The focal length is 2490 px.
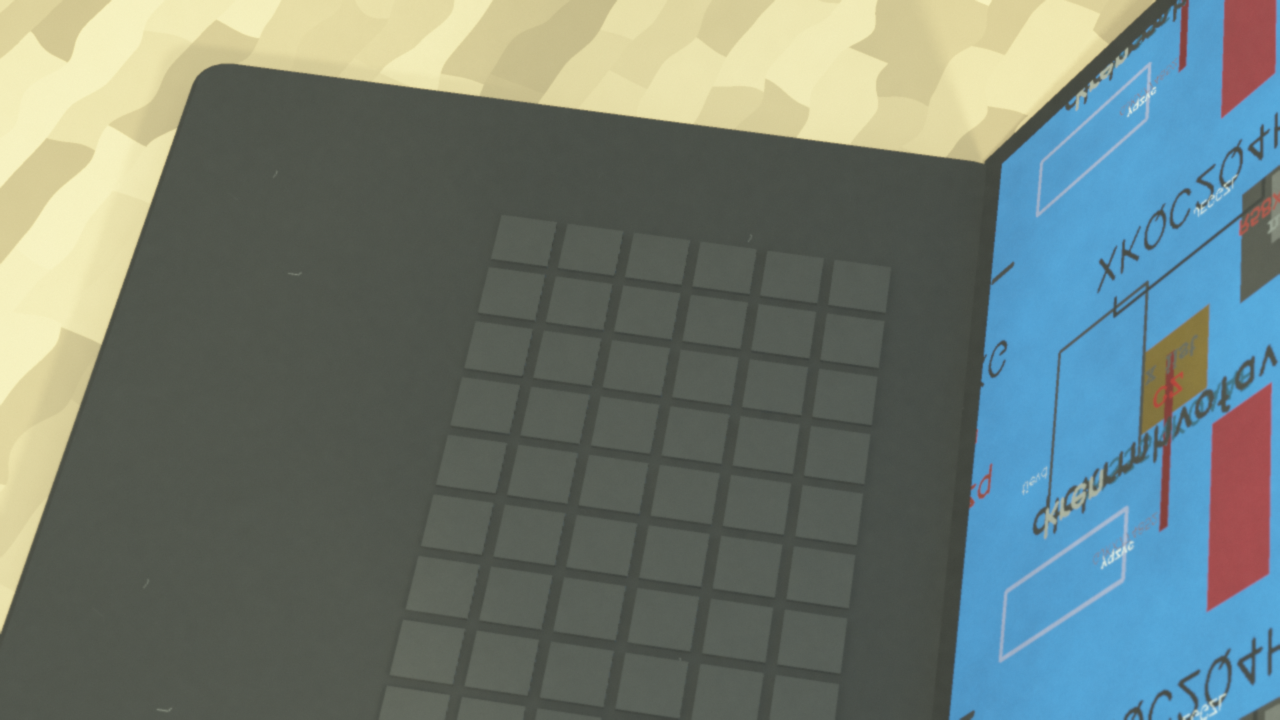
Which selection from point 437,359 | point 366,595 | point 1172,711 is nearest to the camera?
point 1172,711

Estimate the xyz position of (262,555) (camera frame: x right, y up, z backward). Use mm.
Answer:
(-97, -50, -642)

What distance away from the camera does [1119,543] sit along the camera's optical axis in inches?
22.32

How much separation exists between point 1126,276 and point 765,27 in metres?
0.192

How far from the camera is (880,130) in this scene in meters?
0.745

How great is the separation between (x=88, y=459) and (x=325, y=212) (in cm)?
10.1

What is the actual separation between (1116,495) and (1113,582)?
2.4 cm

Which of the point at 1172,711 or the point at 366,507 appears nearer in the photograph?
the point at 1172,711

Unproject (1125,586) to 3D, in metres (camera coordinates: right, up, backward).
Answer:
(0.108, -0.051, -0.557)

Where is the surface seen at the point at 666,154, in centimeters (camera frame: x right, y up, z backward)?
(0.8, 6.0, -72.2)

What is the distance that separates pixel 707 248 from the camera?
27.62 inches

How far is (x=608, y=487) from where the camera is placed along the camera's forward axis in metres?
0.655

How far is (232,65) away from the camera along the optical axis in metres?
0.739

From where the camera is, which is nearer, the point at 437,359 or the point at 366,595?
the point at 366,595

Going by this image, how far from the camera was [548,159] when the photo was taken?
2.364 feet

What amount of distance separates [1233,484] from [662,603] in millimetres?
162

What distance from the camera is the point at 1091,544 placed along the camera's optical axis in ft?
1.898

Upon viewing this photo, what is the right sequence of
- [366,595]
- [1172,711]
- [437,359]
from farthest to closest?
[437,359]
[366,595]
[1172,711]

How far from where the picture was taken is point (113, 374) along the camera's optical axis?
674mm

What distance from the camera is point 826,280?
69.7 cm

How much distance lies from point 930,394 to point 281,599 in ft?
0.597

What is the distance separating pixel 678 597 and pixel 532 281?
108 mm
